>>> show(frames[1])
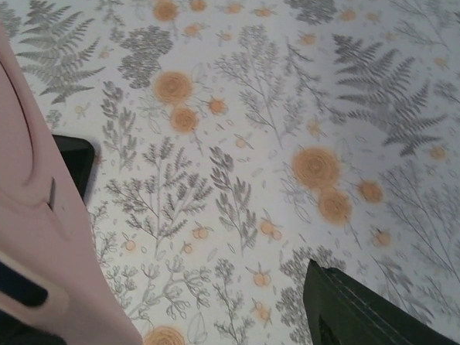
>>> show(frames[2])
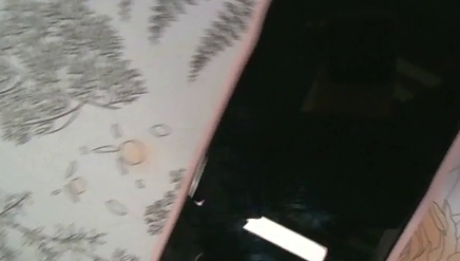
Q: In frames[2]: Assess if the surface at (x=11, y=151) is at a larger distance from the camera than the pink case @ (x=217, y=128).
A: Yes
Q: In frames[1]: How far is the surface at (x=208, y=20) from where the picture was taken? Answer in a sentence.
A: The depth is 38.8 centimeters.
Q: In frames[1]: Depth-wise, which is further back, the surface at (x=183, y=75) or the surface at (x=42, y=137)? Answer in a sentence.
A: The surface at (x=183, y=75) is the farther one.
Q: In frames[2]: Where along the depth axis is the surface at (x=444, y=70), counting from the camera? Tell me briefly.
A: Approximately 12.9 centimeters.
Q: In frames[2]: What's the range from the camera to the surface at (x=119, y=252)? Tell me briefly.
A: Approximately 17.9 centimeters.
